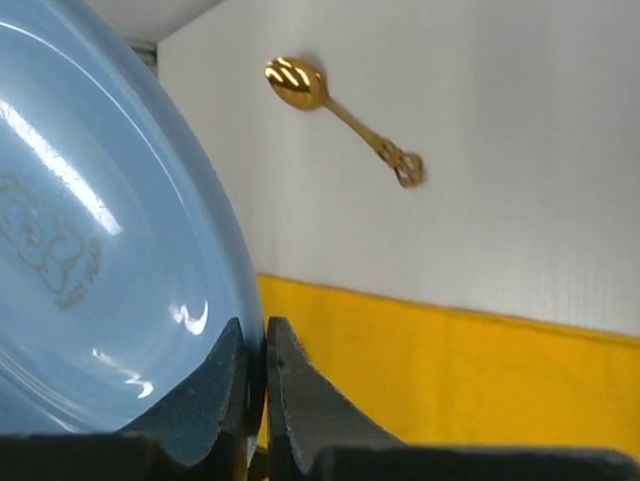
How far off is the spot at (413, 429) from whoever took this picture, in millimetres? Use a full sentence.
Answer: The camera sees the spot at (413, 429) at a depth of 427 millimetres.
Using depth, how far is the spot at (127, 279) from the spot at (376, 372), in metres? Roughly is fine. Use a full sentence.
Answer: The distance separating the spot at (127, 279) and the spot at (376, 372) is roughly 0.32 metres.
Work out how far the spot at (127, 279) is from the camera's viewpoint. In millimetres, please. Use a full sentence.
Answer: Measured from the camera, the spot at (127, 279) is 170 millimetres away.
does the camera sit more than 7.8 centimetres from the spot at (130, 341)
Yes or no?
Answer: Yes
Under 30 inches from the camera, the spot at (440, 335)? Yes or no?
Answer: Yes
